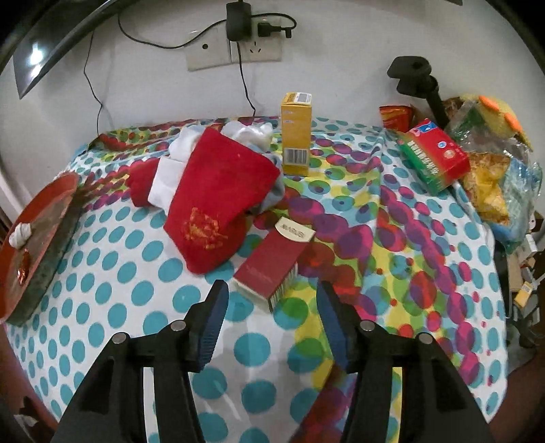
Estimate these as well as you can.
Q1. How far is the red sock at (218, 201) from me, looking through this camera? Measure in centimeters.
A1. 13.7

Q2. Please give distance of the red sock at (218, 201) from the dark red box at (273, 261). Measure in centimeters.
A2. 5.4

Q3. For this image, determine the depth of the upright yellow box at (295, 136). Measure in centimeters.
A3. 19.7

Q4. how far is point (337, 323) from the upright yellow box at (295, 136) in real life
Measure in centimeters.
A4. 17.7

Q5. quick check: point (193, 289) or point (259, 352) closer to cam?
A5. point (259, 352)

Q6. So which is further, point (140, 322) or point (343, 349)?
A6. point (140, 322)

Q7. is the camera less than 8.2 cm away from the dark red box at (273, 261)
Write 1 for yes and 0 for no.
A7. 0

Q8. What's the depth of point (337, 323) in this frame? Measure in centimeters.
A8. 8.3

